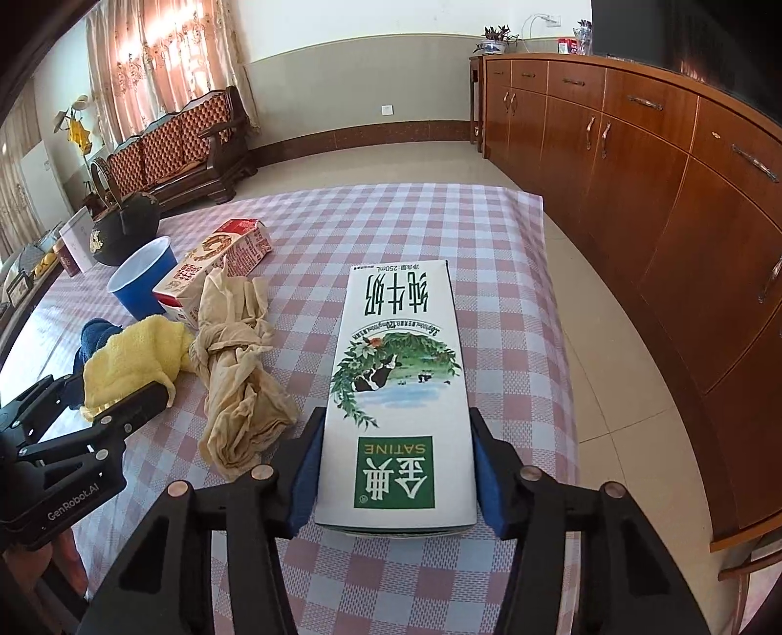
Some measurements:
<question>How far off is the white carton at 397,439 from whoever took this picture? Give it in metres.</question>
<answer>Somewhere near 0.098 metres.</answer>
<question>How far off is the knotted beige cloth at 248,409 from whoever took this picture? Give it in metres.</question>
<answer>Somewhere near 0.109 metres.</answer>
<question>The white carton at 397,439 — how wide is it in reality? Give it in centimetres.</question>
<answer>About 5.1 centimetres, judging by the image.</answer>
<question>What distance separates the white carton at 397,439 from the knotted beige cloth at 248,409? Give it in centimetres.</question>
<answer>Roughly 6.2 centimetres in a straight line.</answer>
